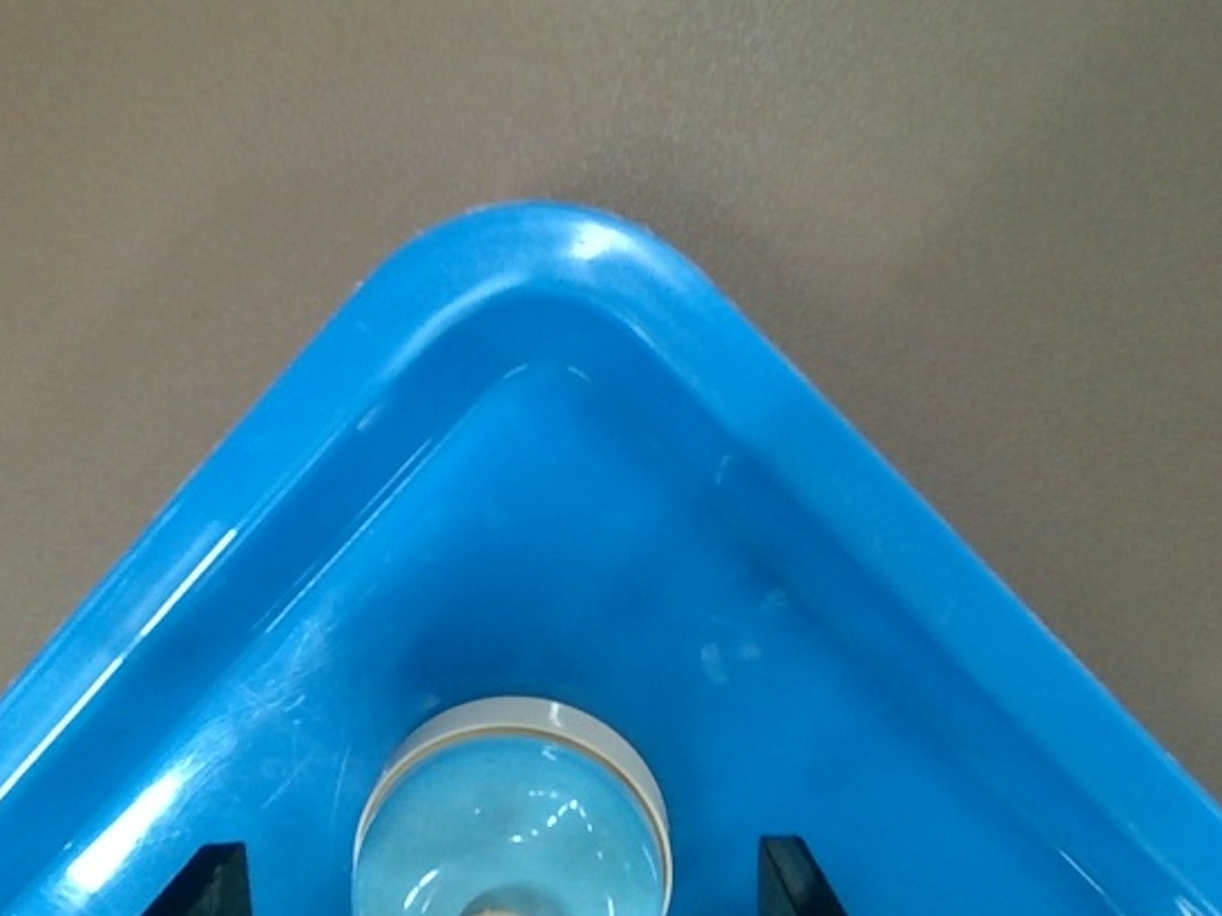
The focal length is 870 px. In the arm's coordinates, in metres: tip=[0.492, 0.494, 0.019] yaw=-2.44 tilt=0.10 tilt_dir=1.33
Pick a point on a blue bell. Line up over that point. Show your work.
Blue bell: at (514, 859)
Going straight down, the gripper lands at: (505, 854)
Offset right in the picture ≈ 0.006 m
Offset up in the picture ≈ 0.017 m
Picture right, in the arm's axes = (cos(yaw), sin(yaw)) = (cos(-2.44), sin(-2.44)) = (-0.764, -0.645)
Picture up, in the arm's axes = (-sin(yaw), cos(yaw)) = (0.645, -0.764)
Move = offset right × picture right + offset up × picture up = 0.006 × (-0.764, -0.645) + 0.017 × (0.645, -0.764) = (0.006, -0.017) m
Target = tip + move = (0.492, 0.494) + (0.006, -0.017) = (0.498, 0.477) m
Length of the move = √(0.006² + (-0.017)²) = 0.018 m
Lined up to begin with (within 0.02 m)? 0.018 < 0.02, so yes
